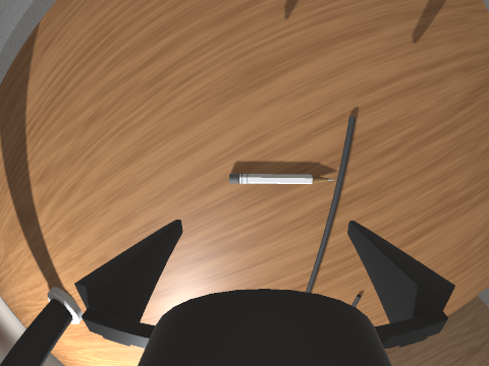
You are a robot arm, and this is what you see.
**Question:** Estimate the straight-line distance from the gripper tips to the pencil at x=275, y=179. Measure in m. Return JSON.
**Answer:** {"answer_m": 0.080}

